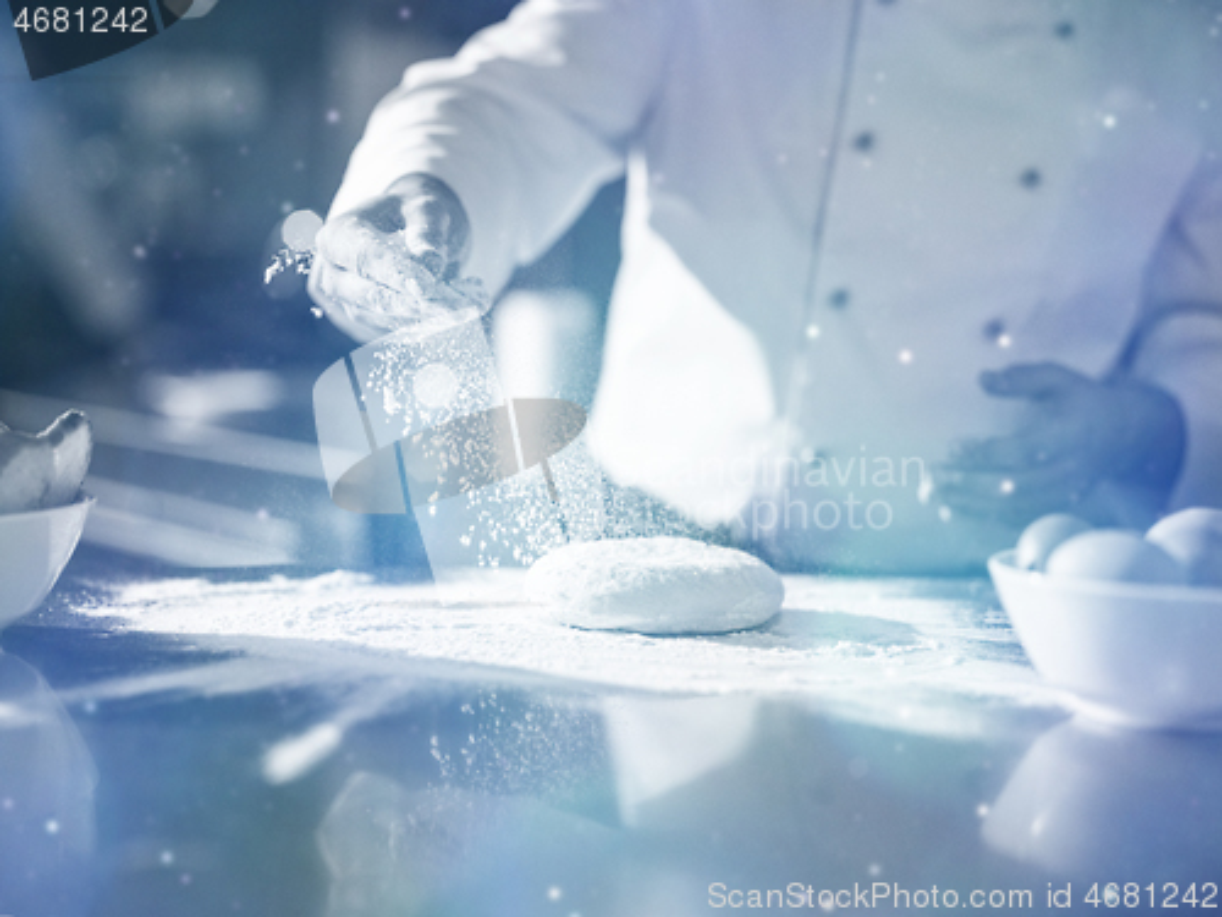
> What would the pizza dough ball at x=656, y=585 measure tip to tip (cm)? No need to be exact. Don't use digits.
Sixteen centimetres
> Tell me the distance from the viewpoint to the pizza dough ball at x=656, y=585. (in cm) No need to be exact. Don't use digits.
Sixty-four centimetres
